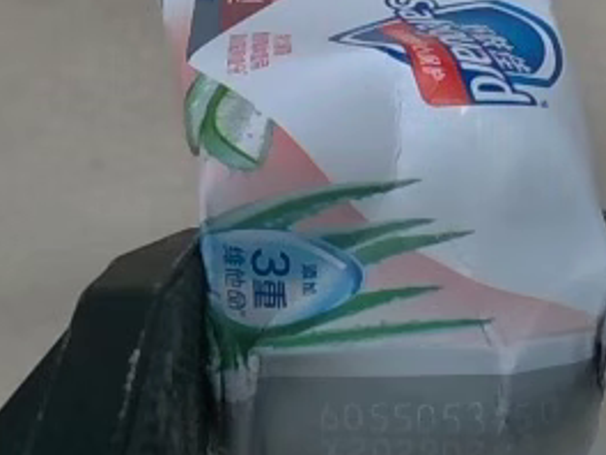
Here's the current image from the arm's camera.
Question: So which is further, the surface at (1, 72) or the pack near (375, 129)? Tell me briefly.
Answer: I'd go with the surface at (1, 72).

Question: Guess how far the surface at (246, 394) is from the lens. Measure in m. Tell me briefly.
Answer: The camera is 0.09 m from the surface at (246, 394).

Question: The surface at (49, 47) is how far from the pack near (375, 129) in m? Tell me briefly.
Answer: Straight line: 0.13 m.

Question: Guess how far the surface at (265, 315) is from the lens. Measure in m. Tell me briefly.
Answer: Close to 0.09 m.

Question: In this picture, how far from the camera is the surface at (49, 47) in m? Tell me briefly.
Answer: I'd estimate 0.20 m.

